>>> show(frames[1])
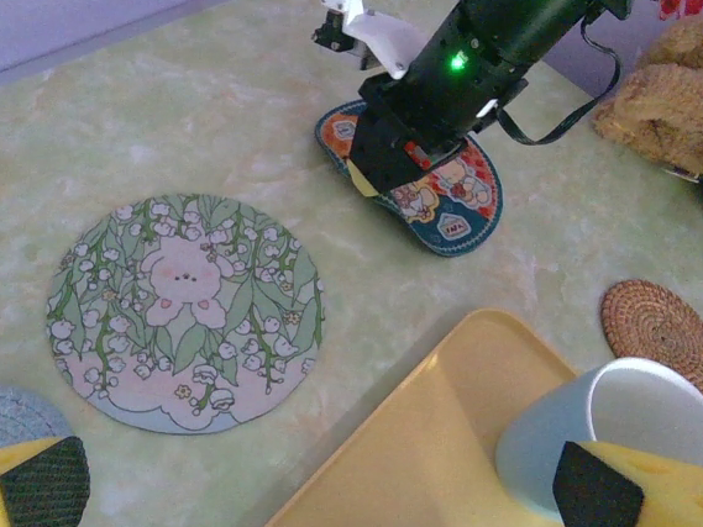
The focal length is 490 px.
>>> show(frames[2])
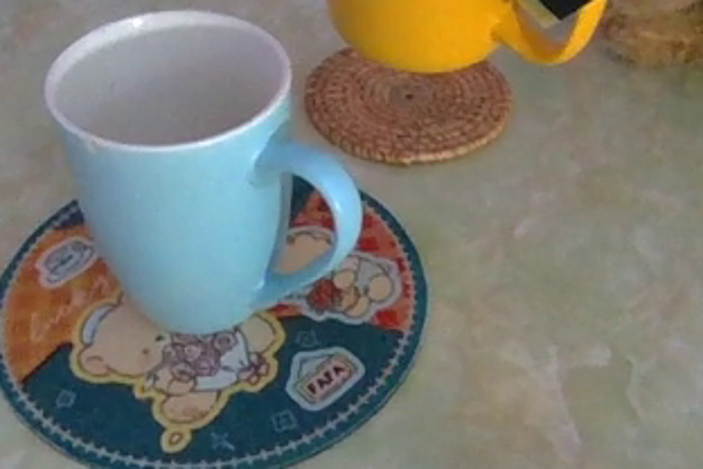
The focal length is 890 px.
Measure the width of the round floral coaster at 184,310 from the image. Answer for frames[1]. 0.178m
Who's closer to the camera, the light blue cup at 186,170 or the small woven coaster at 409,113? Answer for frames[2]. the light blue cup
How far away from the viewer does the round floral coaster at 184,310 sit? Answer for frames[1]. 0.324m
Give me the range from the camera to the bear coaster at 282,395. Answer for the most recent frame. 0.339m
